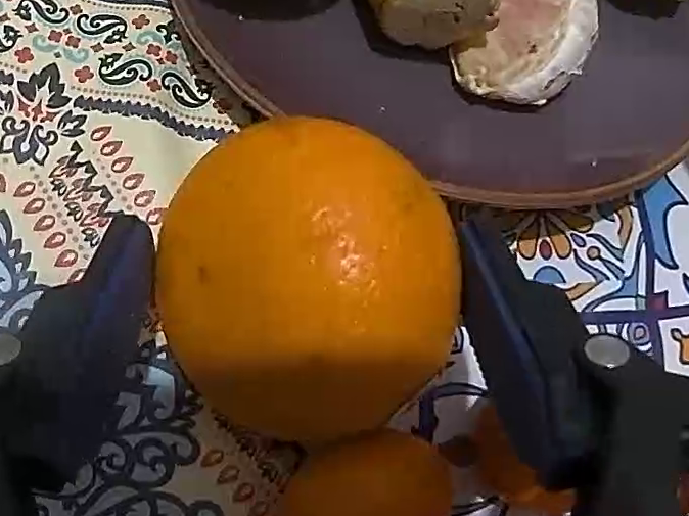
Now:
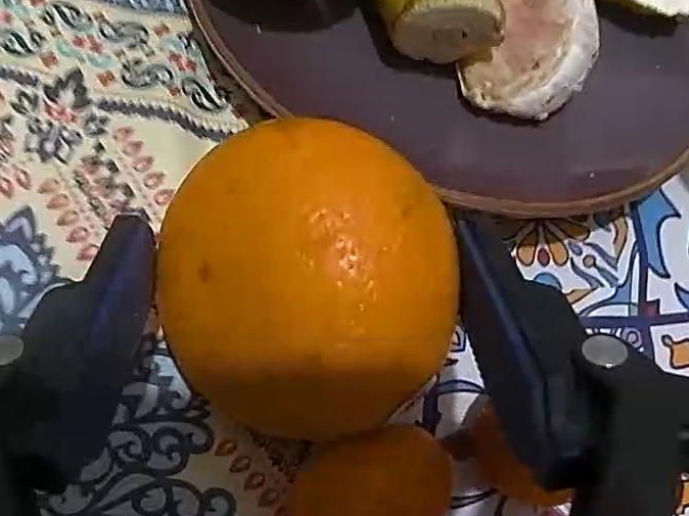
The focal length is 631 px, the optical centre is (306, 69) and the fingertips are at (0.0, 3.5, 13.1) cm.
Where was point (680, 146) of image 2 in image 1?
[684, 132]
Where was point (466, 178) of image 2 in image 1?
[462, 170]
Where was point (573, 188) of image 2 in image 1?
[574, 177]
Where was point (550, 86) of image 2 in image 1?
[548, 70]
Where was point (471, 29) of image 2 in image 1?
[464, 12]
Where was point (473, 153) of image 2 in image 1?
[468, 143]
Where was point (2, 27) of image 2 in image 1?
out of view
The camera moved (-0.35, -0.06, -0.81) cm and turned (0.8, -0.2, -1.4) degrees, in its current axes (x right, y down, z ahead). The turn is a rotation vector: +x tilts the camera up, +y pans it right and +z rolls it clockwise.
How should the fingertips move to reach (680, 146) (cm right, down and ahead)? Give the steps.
Same point in image 1: (684, 132)
Lens distortion: too large to triangulate
Depth by eye ≈ 17.0 cm
Right of the camera ≈ 11.6 cm
Down from the camera ≈ 2.4 cm
From the fingertips = (right, down, depth) − fingertips = (11.6, 2.4, 17.0) − (0.0, 3.5, 13.1) = (11.6, -1.1, 3.9) cm
Is that point where the fingertips would close? no
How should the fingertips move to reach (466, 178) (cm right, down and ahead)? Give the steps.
Same point in image 1: (462, 170)
Lens distortion: small
Corrected for the turn = (462, 170) rotated by (-0.8, 0.2, 1.4) degrees = (462, 183)
Disparity in y = 183 − 178 = 5 px, too small to triangulate
Depth by eye ≈ 15.9 cm
Right of the camera ≈ 4.2 cm
Down from the camera ≈ 2.8 cm
From the fingertips = (right, down, depth) − fingertips = (4.2, 2.8, 15.9) − (0.0, 3.5, 13.1) = (4.2, -0.7, 2.8) cm
Is that point where the fingertips would close? no
